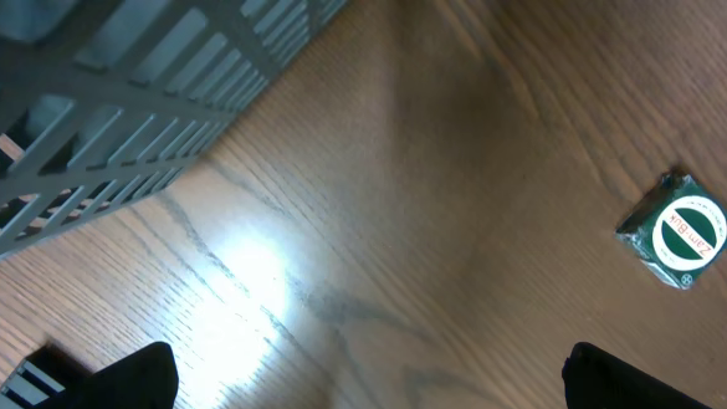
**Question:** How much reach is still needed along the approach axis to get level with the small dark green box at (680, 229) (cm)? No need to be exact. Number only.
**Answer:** 20

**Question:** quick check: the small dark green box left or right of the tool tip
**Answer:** right

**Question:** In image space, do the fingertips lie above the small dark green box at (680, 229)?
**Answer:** no

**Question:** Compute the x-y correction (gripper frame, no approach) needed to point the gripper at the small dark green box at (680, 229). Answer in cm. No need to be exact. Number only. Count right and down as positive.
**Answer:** [23, 6]

